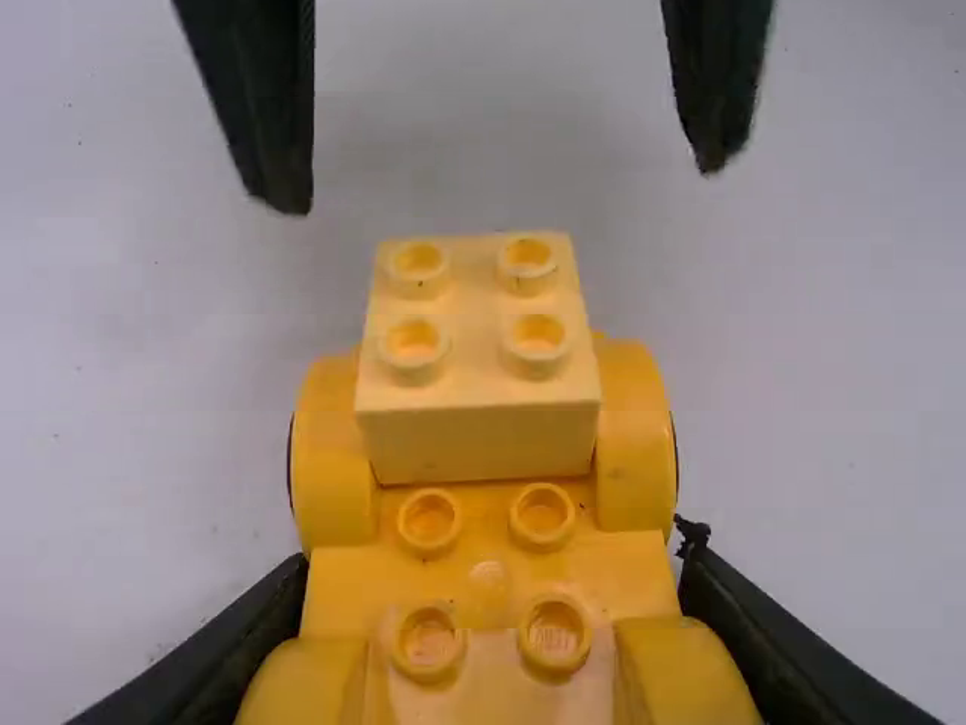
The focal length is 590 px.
to point at the paler yellow block seen at <477, 438> how must the gripper move in left right and up down
A: left by 0.3 cm, up by 3.0 cm B: left by 0.3 cm, down by 3.0 cm
Answer: A: left by 0.3 cm, up by 3.0 cm
What's the range from the camera to the paler yellow block seen at <477, 438>?
A: 12.9 cm B: 21.2 cm C: 7.8 cm D: 35.0 cm
Answer: C: 7.8 cm
